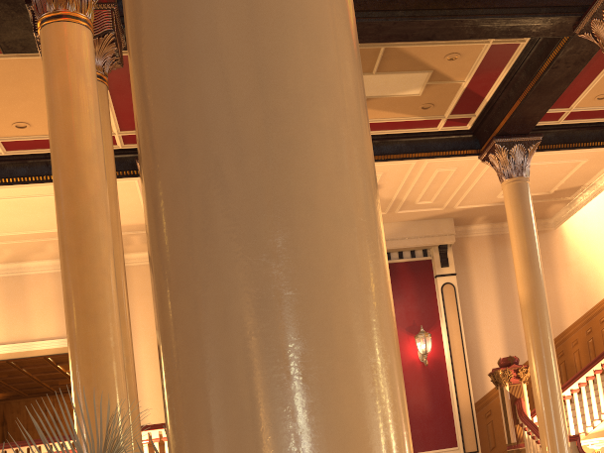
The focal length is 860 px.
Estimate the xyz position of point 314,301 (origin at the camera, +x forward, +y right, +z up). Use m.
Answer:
(1.14, 0.02, -0.10)

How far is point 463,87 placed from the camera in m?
10.1

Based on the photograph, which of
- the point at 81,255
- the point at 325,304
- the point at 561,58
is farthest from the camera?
the point at 561,58

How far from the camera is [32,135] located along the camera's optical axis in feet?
33.8

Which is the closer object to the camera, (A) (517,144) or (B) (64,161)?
(B) (64,161)

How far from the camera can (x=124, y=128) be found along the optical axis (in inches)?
408

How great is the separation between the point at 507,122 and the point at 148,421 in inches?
311

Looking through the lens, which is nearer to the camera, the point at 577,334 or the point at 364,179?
the point at 364,179

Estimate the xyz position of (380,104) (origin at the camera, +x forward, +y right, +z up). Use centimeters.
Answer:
(1041, 91, 140)

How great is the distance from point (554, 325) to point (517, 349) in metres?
0.89

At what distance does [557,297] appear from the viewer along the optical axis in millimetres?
15929

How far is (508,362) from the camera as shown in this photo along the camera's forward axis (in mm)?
11474

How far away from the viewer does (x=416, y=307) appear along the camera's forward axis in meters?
15.4

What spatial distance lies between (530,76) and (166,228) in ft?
29.5

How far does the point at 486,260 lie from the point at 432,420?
3.26 meters

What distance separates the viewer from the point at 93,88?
6.48m

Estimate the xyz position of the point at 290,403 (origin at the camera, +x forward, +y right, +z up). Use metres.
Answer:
(1.10, -0.01, -0.23)

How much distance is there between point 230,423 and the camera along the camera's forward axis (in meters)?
1.11

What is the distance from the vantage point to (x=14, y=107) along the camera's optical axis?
9.63m

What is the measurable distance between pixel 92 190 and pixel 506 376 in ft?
22.9

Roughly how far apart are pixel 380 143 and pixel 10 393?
37.0 feet

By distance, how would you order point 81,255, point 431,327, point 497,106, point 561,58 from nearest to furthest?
point 81,255, point 561,58, point 497,106, point 431,327

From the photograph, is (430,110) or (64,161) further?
(430,110)
